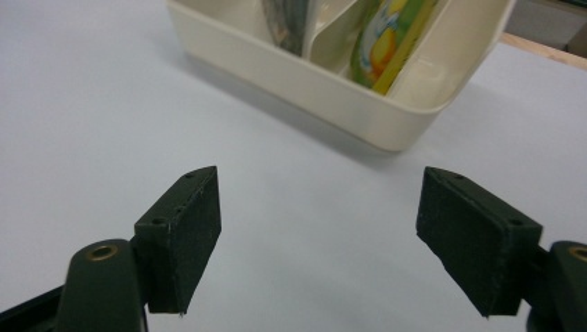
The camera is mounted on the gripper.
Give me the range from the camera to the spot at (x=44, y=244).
The camera is 161 millimeters from the spot at (x=44, y=244).
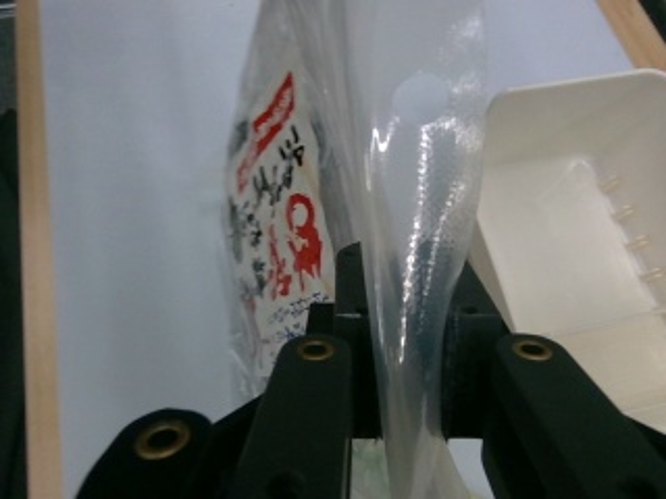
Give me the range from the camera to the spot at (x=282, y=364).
The camera is 68 millimeters from the spot at (x=282, y=364).
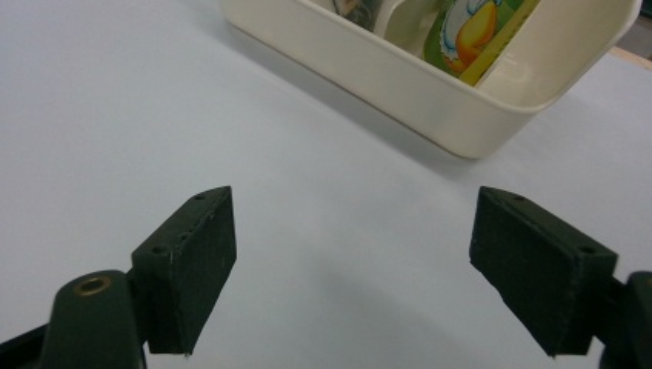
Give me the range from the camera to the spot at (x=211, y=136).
The camera is 184 millimeters from the spot at (x=211, y=136).
